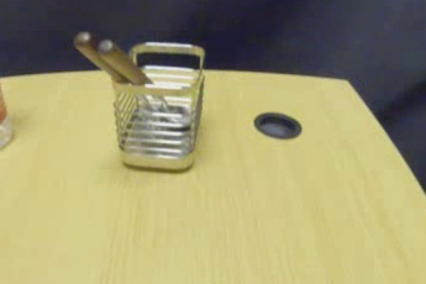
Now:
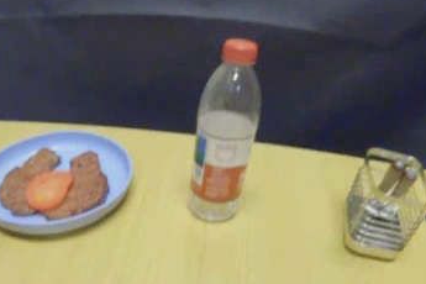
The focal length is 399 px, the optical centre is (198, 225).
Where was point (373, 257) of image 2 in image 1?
[154, 169]
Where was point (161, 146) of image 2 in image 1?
out of view
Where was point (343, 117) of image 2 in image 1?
[182, 37]
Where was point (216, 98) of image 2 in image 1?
out of view
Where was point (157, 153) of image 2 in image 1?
out of view
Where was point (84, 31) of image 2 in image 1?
out of view
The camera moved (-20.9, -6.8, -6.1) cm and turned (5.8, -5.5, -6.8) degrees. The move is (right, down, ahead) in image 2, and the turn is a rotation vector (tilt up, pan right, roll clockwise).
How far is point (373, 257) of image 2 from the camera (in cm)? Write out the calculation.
Same point in image 1: (154, 169)
Lens distortion: too large to triangulate
Estimated depth ~ 44.8 cm
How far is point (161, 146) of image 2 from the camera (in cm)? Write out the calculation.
Same point in image 1: out of view, so can't triangulate
Estimated depth ~ 59.9 cm
